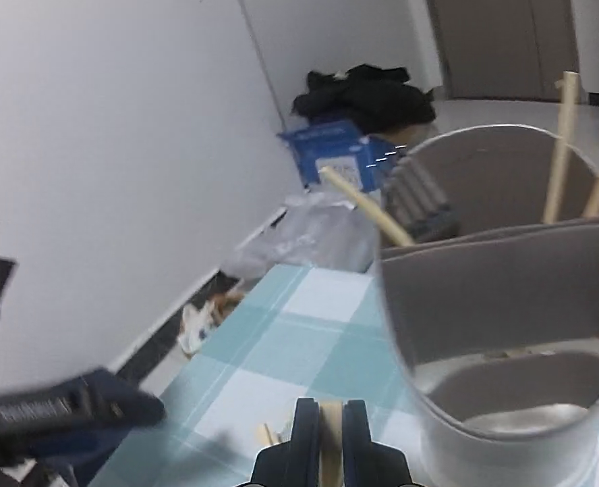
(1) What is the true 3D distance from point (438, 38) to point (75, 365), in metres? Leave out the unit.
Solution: 2.473
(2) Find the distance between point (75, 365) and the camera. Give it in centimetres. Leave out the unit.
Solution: 88.6
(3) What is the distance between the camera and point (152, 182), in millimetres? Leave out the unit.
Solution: 1040
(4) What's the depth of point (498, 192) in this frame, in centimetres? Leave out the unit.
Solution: 17.9
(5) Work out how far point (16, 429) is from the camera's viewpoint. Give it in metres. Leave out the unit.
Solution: 0.135
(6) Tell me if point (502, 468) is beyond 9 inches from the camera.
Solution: no
